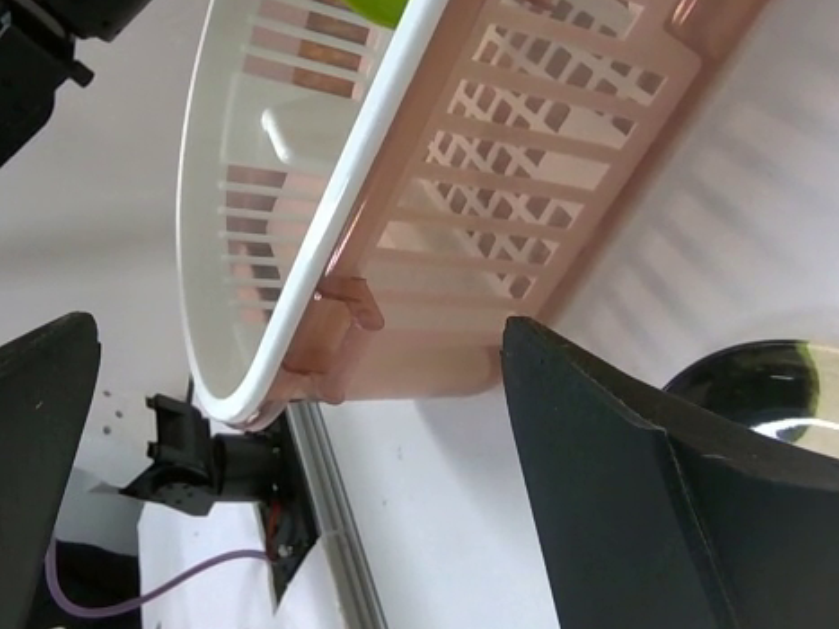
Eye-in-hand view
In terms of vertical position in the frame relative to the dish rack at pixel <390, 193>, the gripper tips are further down.
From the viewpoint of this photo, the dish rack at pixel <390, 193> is 272 mm away.
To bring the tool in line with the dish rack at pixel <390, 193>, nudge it right.
